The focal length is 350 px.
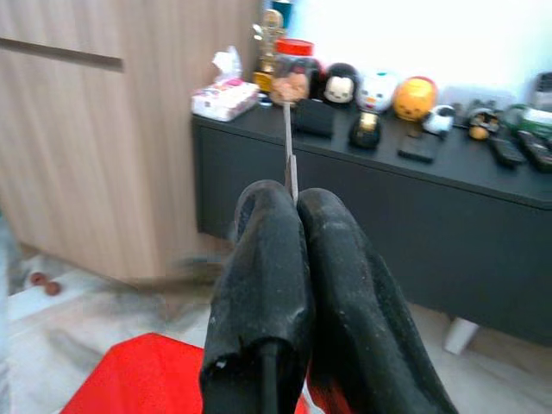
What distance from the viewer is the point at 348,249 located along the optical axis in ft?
0.21

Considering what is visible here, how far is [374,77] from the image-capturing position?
901 mm

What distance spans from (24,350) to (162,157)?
625 mm

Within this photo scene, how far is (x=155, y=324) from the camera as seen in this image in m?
0.96

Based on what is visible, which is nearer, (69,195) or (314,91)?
(69,195)

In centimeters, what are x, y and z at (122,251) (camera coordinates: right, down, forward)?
(-38.1, 12.6, 88.3)

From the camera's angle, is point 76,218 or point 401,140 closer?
point 401,140

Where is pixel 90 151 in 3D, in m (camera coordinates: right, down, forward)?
(-0.391, -0.108, 0.743)

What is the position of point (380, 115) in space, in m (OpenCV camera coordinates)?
(0.285, -0.228, 0.907)

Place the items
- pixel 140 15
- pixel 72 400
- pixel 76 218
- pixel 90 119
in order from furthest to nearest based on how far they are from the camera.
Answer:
pixel 76 218, pixel 90 119, pixel 140 15, pixel 72 400

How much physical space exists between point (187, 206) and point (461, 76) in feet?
2.62

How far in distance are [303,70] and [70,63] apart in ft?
1.71

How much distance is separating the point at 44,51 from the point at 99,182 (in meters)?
0.28

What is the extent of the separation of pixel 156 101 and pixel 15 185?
535 mm

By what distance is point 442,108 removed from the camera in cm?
83.0

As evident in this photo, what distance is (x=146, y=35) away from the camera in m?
0.62

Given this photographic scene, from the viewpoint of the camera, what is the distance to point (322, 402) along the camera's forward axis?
63 millimetres

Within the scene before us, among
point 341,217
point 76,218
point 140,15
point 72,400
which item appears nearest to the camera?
point 341,217

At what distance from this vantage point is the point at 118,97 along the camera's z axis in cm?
63.3

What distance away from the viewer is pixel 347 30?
0.95 meters

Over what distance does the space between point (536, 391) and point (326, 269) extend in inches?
45.32

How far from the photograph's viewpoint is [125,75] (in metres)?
0.60

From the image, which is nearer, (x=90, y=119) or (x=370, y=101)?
(x=90, y=119)
